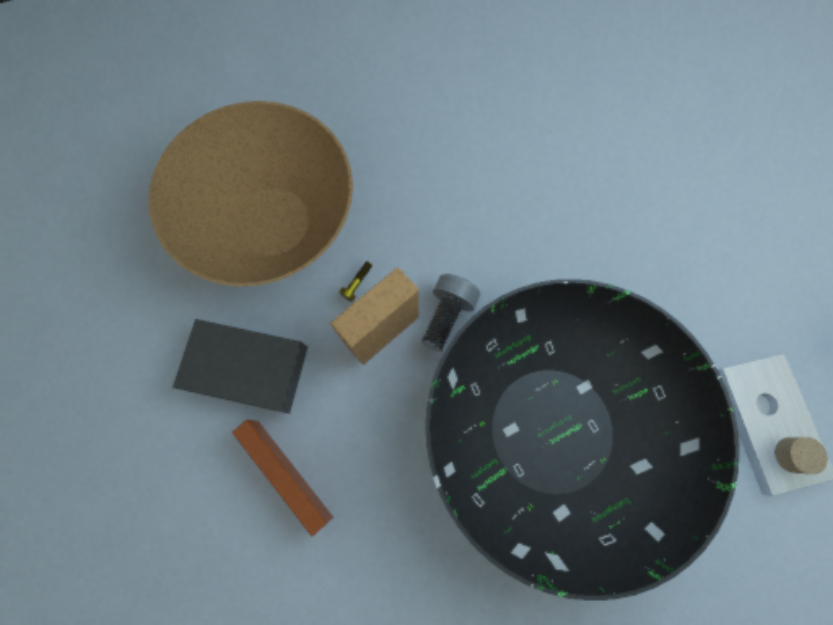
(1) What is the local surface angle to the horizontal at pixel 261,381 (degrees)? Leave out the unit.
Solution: 0
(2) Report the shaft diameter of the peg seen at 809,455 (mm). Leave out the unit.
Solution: 27
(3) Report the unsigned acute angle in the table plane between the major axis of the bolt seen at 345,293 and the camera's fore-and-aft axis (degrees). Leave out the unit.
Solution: 33
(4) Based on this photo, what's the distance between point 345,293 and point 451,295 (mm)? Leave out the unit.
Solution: 89
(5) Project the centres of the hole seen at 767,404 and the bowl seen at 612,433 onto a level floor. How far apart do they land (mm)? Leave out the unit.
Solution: 173
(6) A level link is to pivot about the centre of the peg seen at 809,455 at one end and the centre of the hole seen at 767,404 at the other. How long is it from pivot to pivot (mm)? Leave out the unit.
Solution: 41
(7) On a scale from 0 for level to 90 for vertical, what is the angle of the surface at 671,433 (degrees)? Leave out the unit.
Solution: 48
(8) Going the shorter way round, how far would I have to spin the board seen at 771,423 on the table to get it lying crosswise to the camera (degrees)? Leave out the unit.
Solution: 76
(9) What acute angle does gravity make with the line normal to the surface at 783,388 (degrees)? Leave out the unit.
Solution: 0
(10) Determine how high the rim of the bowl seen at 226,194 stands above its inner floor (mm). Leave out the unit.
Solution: 60
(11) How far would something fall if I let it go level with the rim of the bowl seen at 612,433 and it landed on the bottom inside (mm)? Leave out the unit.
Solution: 75
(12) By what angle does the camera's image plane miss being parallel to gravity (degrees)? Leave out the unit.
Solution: 76
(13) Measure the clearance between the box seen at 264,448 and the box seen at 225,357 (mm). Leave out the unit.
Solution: 11
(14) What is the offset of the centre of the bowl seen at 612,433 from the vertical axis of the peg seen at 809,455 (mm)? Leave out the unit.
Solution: 186
